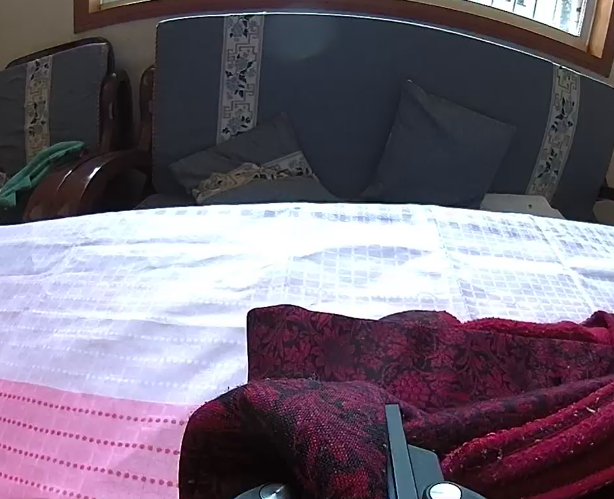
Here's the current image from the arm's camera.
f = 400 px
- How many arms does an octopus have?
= Eight
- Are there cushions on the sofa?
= Yes, there are.
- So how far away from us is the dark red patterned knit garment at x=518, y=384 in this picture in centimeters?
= 20.2
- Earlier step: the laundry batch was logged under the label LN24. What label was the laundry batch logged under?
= LN24
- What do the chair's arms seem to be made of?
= They seem to be made of dark, polished wood.
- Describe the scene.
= A dark red patterned cloth lies bunched up on a surface covered with a white and pink cloth, with part of the gripper at the bottom edge. Behind it are a dark grey sofa with cushions and a wooden-armed chair with a green cloth on it. Daylight comes in from a window above.
